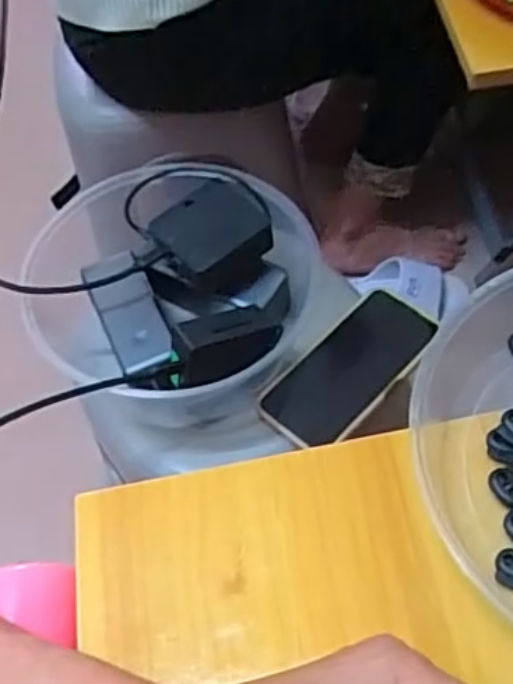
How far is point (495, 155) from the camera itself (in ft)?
3.280

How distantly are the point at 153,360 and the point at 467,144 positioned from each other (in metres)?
0.571

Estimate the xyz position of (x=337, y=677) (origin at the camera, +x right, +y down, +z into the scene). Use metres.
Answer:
(0.029, 0.122, 0.280)

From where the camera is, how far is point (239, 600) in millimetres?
375

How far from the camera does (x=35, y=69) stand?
4.012 feet

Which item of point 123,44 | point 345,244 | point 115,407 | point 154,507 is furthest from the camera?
point 345,244

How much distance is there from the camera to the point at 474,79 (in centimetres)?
58.5

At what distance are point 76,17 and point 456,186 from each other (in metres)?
0.514

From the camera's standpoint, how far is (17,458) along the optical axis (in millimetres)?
1020

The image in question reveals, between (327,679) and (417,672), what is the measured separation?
1.31 inches

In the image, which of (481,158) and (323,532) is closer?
(323,532)

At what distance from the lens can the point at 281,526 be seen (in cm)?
38.6

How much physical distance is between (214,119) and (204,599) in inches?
26.95

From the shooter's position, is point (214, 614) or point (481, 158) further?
point (481, 158)

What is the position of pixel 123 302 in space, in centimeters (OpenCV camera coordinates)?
(-11.1, -3.3, 68.2)

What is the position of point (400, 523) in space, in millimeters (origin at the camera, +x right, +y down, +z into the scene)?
(70, 88, 374)

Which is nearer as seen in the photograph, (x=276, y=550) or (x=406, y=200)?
(x=276, y=550)

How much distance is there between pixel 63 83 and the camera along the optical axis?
952mm

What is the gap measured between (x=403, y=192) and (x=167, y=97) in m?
0.334

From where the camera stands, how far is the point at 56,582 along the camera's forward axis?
399mm

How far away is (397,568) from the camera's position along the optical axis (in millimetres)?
367

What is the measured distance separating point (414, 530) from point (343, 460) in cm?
5.2

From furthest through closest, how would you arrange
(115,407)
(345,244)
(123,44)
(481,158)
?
1. (345,244)
2. (481,158)
3. (123,44)
4. (115,407)
